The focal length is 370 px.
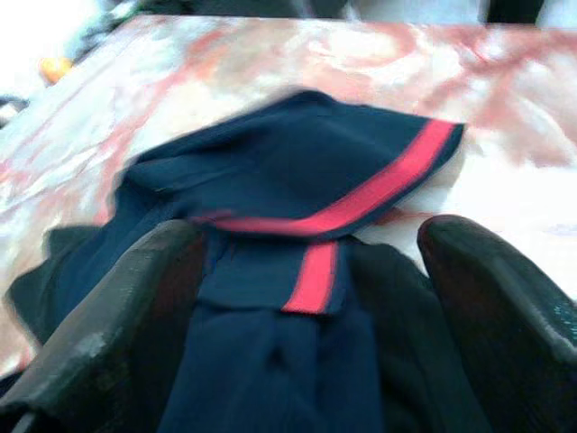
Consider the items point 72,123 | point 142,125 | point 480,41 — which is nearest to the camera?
point 480,41

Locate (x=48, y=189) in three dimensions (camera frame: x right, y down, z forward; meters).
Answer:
(-0.273, -0.029, 0.410)

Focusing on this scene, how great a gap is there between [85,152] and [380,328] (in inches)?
16.34

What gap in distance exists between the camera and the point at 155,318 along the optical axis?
0.216 ft

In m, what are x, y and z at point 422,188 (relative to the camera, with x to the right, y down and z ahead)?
(0.068, -0.015, 0.192)

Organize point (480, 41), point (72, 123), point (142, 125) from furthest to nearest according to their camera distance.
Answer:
1. point (72, 123)
2. point (142, 125)
3. point (480, 41)

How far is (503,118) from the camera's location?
0.207m

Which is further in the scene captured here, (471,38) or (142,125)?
(142,125)

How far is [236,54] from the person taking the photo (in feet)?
1.337

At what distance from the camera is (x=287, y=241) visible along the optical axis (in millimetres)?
179

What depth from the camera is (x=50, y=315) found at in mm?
199

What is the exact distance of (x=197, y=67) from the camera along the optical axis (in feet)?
1.419

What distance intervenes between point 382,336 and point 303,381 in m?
0.032

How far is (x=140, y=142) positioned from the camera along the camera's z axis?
0.379m

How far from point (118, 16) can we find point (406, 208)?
1.312 metres

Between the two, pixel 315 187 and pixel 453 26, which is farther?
pixel 453 26

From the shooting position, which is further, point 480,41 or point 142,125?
point 142,125

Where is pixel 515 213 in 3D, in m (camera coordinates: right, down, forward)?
(0.105, -0.001, 0.172)

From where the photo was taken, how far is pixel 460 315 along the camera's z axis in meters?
0.083

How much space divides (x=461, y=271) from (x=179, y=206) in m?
0.158

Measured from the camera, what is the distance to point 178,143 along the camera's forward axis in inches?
9.05

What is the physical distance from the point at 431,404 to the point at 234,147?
0.548ft

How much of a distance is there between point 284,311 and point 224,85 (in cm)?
29.5
